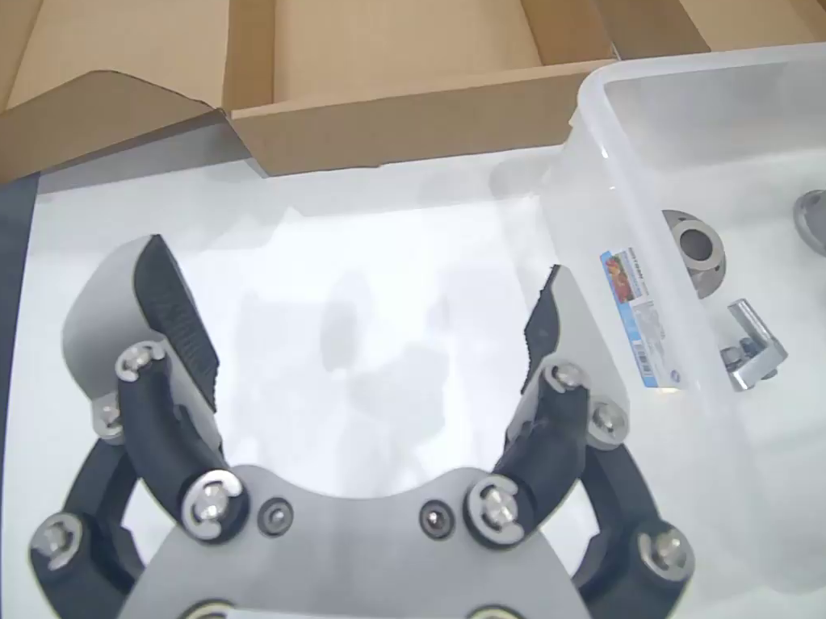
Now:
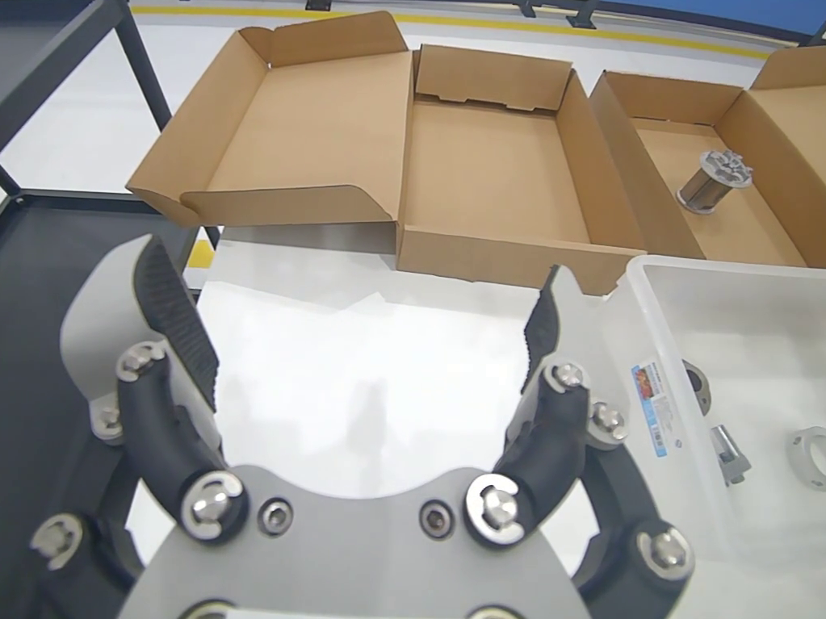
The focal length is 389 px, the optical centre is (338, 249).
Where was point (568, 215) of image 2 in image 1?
[509, 32]
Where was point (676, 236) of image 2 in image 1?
[667, 23]
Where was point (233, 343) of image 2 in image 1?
hidden
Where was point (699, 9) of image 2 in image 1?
out of view
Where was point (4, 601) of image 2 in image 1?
hidden
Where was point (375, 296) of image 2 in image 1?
[248, 220]
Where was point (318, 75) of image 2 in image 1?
out of view
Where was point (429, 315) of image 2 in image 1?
[321, 229]
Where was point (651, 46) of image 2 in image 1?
out of view
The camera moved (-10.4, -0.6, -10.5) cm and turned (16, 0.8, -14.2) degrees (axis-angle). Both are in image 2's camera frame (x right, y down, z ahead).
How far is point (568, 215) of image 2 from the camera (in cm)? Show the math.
Match in image 1: (509, 32)
Lens distortion: small
Corrected for the turn = (509, 32) rotated by (-16, -0.8, 14.2) degrees = (518, 199)
Disparity in x = 518 - 568 = -50 px
Pixels from centre = 518 - 338 = 180 px
Depth = (focal length * move right - pixels from centre * move ahead) / disparity = (389 * (-10.4) - 180 * (-10.5)) / (-50) = (-4045.6 - (-1890)) / (-50) = -2155.6 / (-50) = 43.1 cm
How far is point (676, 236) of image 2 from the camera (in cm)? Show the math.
Match in image 1: (667, 23)
Lens distortion: too large to triangulate
Estimated depth ≈ 34.7 cm
